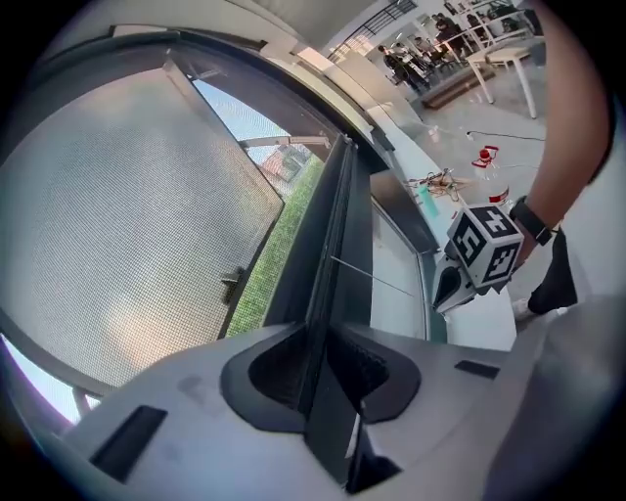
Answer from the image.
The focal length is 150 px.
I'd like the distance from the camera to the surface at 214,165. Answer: 38.5 cm.
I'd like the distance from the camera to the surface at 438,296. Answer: 22.0 cm.
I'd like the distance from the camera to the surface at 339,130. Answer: 35.3 cm.
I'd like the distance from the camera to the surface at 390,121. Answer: 176.7 cm.
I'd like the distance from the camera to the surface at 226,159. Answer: 41.9 cm.
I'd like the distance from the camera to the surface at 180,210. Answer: 30.1 cm.
